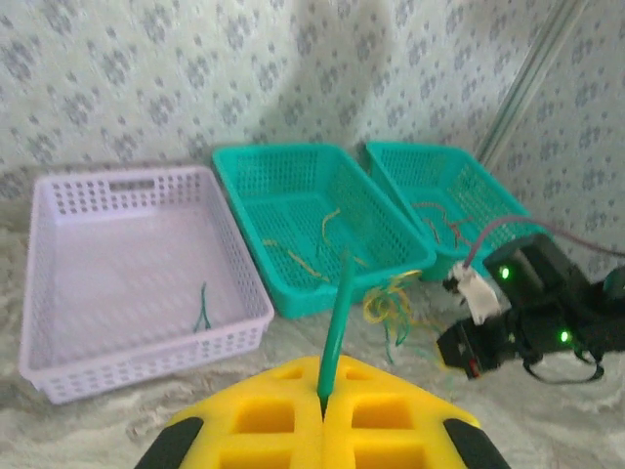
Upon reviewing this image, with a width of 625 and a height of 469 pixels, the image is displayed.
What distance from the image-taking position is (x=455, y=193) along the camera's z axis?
2.924 feet

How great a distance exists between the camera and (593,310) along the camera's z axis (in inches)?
13.93

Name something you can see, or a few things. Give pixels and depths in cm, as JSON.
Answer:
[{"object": "lavender basket", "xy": [59, 209], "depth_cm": 58.6}]

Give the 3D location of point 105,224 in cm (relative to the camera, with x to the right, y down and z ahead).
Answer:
(-34.4, -1.8, 61.9)

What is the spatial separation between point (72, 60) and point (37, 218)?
0.224 meters

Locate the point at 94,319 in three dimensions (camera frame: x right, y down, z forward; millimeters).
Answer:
(-288, 108, 491)

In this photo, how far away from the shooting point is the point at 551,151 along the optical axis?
847mm

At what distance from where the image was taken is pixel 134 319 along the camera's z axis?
0.502 m

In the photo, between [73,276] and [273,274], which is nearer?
[273,274]

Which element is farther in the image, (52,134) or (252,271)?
(52,134)

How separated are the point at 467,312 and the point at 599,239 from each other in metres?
0.373

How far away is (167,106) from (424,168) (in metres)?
0.562

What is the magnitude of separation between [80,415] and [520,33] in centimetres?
99.2

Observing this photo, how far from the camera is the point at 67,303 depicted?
1.636 feet

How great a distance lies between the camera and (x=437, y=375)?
1.760ft

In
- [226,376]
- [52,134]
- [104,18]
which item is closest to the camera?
[226,376]

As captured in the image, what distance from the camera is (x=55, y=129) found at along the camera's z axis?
57.3 centimetres

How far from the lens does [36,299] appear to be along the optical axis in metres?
0.427
